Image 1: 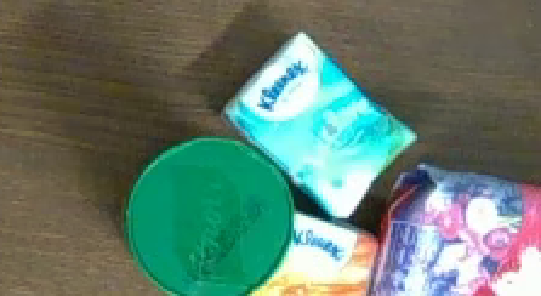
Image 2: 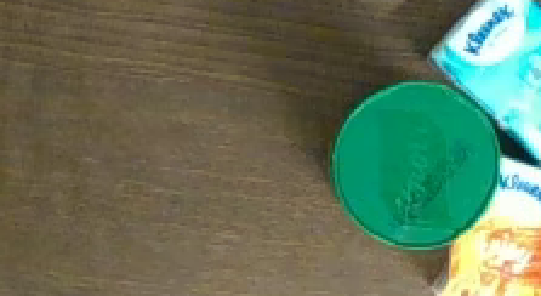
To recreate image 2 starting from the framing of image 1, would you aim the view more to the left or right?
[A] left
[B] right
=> A
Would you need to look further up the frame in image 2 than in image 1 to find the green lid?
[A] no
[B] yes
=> B
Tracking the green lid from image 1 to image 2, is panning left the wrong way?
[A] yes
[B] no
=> A
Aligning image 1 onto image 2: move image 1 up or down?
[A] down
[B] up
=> B
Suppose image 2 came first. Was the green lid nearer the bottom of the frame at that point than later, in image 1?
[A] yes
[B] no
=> B
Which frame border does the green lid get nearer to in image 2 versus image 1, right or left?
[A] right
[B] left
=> A
